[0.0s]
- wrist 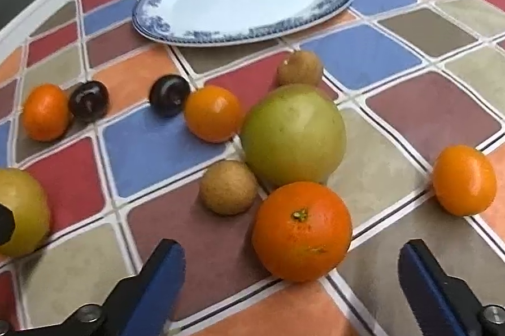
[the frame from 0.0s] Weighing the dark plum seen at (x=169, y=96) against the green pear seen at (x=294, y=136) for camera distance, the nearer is the green pear.
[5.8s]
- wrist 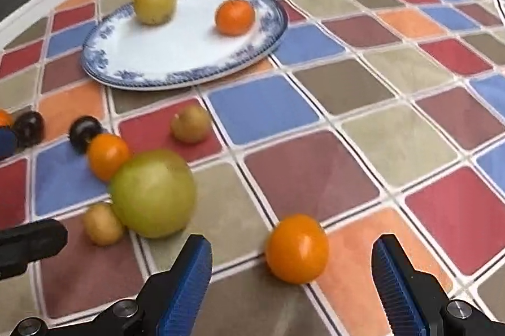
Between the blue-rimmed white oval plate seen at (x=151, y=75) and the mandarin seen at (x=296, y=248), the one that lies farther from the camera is the blue-rimmed white oval plate.
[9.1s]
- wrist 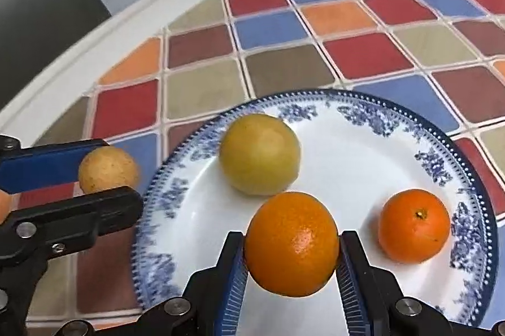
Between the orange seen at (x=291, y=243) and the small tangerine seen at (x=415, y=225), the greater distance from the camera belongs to the small tangerine.
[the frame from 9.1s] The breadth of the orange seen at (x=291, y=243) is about 3.1 cm.
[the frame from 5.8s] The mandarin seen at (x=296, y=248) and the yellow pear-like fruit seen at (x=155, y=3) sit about 29.8 cm from each other.
